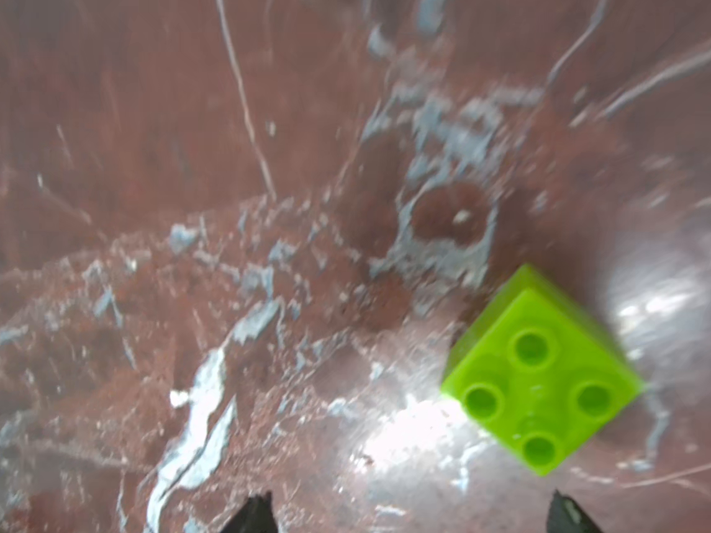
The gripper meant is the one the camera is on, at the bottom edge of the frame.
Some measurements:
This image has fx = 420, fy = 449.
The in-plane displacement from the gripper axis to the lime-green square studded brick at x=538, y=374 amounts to 2.8 centimetres right and 3.0 centimetres up.
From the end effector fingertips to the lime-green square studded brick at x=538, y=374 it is 4.2 centimetres.
